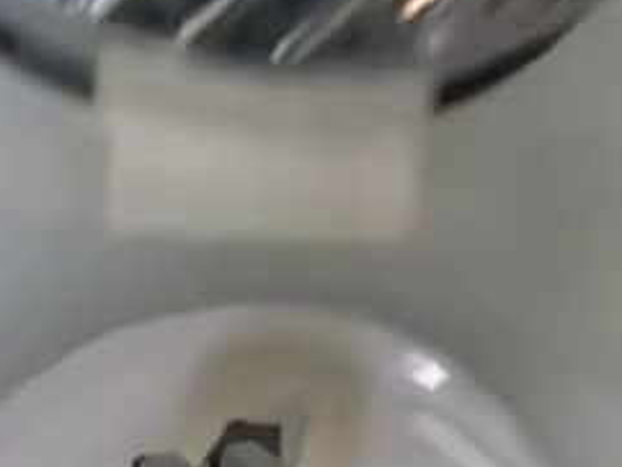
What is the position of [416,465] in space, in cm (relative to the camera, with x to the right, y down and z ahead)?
(5.2, 11.1, 40.6)

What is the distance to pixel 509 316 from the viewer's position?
0.424 meters

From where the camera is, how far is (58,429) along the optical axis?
38.6 cm

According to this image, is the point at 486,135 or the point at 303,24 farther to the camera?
the point at 486,135

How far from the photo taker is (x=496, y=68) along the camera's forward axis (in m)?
0.233

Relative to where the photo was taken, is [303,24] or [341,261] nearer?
[303,24]

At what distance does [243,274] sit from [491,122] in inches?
5.80

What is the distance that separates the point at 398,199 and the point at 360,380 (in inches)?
3.59

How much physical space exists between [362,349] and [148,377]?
96mm

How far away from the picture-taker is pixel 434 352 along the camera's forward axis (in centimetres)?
40.1

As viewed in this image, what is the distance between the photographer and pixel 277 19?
278 mm

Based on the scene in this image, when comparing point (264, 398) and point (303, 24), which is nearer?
point (303, 24)

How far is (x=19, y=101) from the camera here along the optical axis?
16.28 inches

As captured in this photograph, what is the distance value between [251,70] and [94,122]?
0.711ft

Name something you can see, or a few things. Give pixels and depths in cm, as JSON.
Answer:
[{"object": "plate", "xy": [256, 393], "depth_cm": 40.1}]

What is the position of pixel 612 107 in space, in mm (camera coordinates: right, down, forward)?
(163, -68, 439)

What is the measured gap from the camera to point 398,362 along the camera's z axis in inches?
15.77

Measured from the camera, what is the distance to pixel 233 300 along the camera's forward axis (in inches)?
16.24
